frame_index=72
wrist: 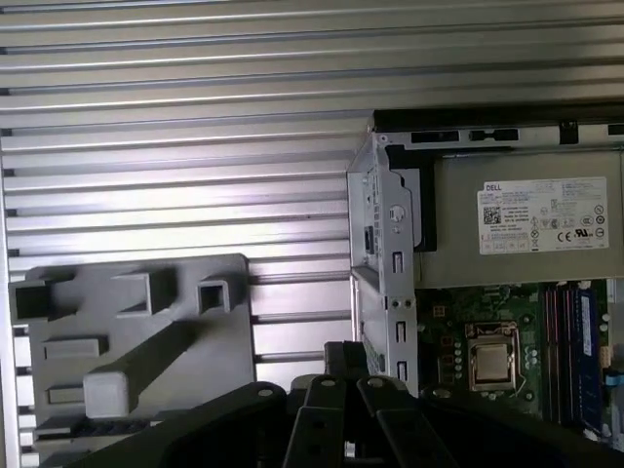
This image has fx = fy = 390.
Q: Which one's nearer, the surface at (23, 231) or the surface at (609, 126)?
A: The surface at (609, 126)
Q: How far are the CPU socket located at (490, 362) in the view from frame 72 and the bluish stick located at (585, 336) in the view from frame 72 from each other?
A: About 8.8 centimeters
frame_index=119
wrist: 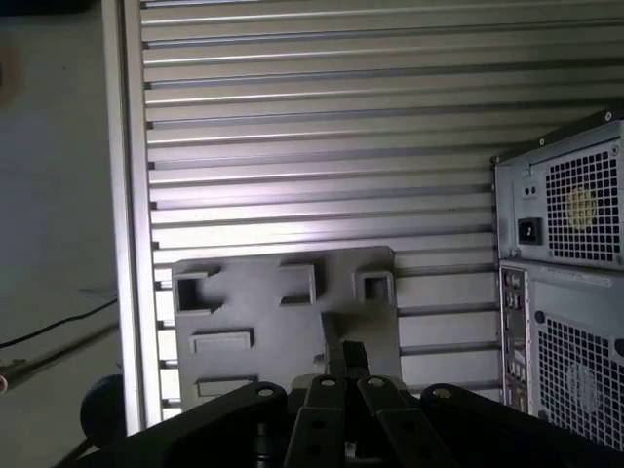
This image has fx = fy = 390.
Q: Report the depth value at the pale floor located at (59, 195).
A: About 117.0 centimeters
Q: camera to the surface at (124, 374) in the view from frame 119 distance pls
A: About 38.3 centimeters
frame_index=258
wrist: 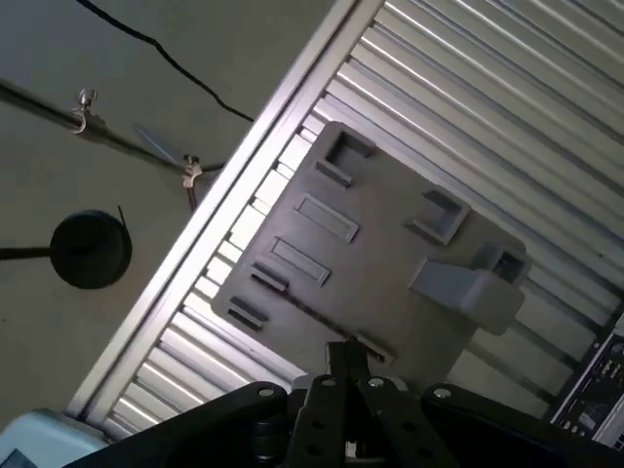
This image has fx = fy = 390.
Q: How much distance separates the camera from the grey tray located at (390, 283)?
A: About 34.7 centimeters
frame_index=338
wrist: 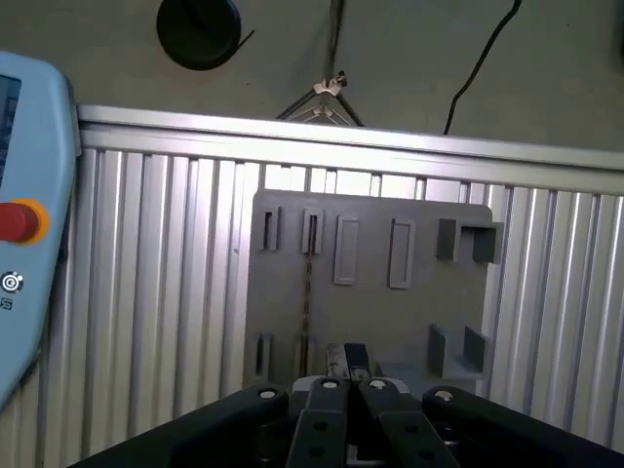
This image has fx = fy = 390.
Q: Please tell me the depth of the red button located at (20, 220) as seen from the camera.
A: About 27.9 centimeters
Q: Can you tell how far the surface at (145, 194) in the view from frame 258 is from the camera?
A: About 115.2 centimeters
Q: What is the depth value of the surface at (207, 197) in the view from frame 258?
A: About 35.5 centimeters
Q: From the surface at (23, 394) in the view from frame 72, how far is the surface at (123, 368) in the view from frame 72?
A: About 23.0 centimeters
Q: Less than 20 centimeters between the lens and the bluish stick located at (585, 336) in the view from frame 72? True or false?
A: False
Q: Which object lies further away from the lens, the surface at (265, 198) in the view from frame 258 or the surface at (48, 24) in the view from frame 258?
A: The surface at (48, 24) in the view from frame 258
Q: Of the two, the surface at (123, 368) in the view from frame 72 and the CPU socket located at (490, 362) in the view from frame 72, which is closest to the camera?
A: The surface at (123, 368) in the view from frame 72
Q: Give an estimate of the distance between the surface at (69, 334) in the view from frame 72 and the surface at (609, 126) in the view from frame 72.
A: About 46.4 centimeters
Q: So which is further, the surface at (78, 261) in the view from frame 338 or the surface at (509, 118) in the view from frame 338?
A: The surface at (509, 118) in the view from frame 338
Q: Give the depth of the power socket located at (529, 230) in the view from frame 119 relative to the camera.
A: About 33.9 centimeters
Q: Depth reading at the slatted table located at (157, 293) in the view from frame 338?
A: About 33.6 centimeters
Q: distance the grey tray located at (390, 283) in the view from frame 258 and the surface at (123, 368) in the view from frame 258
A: About 25.9 centimeters
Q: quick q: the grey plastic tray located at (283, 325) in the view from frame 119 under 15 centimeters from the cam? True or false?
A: False
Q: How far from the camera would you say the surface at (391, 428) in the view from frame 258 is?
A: About 9.0 centimeters
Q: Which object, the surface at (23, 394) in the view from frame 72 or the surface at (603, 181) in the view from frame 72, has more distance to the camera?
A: The surface at (23, 394) in the view from frame 72
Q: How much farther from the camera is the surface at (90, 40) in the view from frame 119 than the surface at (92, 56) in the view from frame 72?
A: 78.8 centimeters
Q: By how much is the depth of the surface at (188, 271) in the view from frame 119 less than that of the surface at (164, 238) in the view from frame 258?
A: 80.2 centimeters
